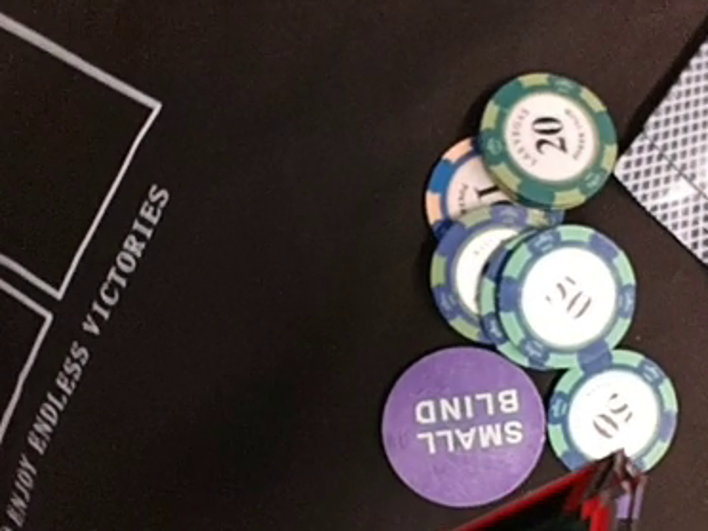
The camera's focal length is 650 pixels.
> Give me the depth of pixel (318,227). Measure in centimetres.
18.7 centimetres.
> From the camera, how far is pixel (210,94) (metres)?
0.194 metres.
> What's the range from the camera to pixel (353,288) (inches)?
7.3 inches.
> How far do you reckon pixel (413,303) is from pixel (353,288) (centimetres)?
1.8 centimetres.
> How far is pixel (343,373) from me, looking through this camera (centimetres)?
18.3 centimetres.
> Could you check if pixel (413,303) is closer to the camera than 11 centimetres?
Nope.
